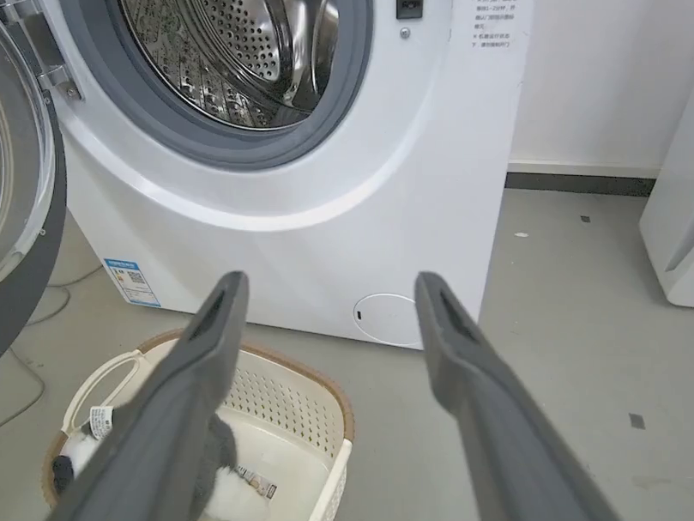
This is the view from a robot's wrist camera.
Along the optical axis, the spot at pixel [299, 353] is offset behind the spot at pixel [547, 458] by 61.2 centimetres.
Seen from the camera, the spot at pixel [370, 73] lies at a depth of 40.4 centimetres.
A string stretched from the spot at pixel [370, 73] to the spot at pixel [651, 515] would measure 57.1 centimetres.
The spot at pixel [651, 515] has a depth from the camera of 47.6 centimetres.
